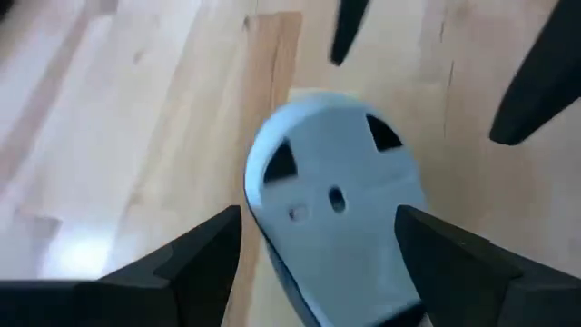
Which one is farther, camera-wise: the spot at [320, 133] or the spot at [261, 256]? Answer in a sentence.

The spot at [261, 256] is farther.

does the spot at [272, 248] exceed 5 centimeters in distance from the camera

yes

How far back from the lens is the spot at [481, 65]? Tell me briefly.

Maybe 17.0 centimeters.

I'm trying to tell which is farther from the camera, the spot at [507, 76] or the spot at [551, 34]. Answer in a sentence.

The spot at [507, 76], it's more distant.

